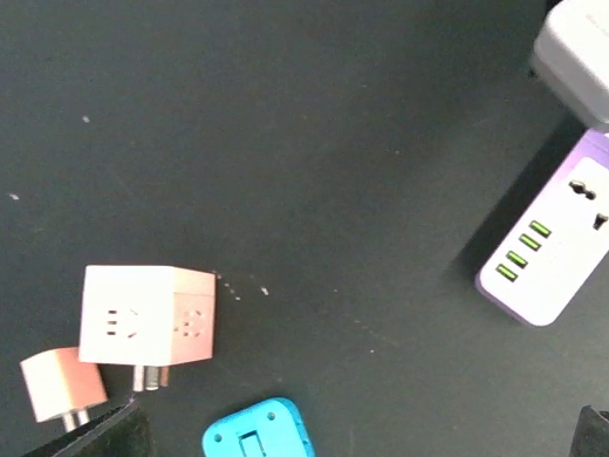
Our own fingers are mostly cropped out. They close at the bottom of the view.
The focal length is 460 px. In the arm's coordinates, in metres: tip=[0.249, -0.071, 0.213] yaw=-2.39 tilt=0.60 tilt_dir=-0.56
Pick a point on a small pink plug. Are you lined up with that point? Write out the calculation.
Small pink plug: at (63, 384)
Going straight down, the gripper lands at: (422, 369)
Error right in the picture ≈ -0.230 m
Error up in the picture ≈ -0.012 m
Picture right, in the arm's axes = (cos(yaw), sin(yaw)) = (cos(-2.39), sin(-2.39)) = (-0.731, -0.683)
Picture up, in the arm's axes = (-sin(yaw), cos(yaw)) = (0.683, -0.731)
Move = error right × picture right + error up × picture up = -0.230 × (-0.731, -0.683) + (-0.012) × (0.683, -0.731) = (0.160, 0.166) m
New position = tip + move = (0.249, -0.071) + (0.160, 0.166) = (0.409, 0.095) m
Distance to move = √(0.160² + 0.166²) = 0.231 m
Lined up (within 0.02 m)? 0.231 ≥ 0.02, so no
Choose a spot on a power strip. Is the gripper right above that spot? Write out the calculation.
Power strip: at (589, 202)
Going straight down, the gripper lands at: (422, 369)
Error right in the picture ≈ 0.097 m
Error up in the picture ≈ 0.096 m
Picture right, in the arm's axes = (cos(yaw), sin(yaw)) = (cos(-2.39), sin(-2.39)) = (-0.731, -0.683)
Picture up, in the arm's axes = (-sin(yaw), cos(yaw)) = (0.683, -0.731)
Move = error right × picture right + error up × picture up = 0.097 × (-0.731, -0.683) + 0.096 × (0.683, -0.731) = (-0.005, -0.136) m
New position = tip + move = (0.249, -0.071) + (-0.005, -0.136) = (0.244, -0.207) m
Distance to move = √((-0.005)² + (-0.136)²) = 0.136 m
Lined up (within 0.02 m)? 0.136 ≥ 0.02, so no
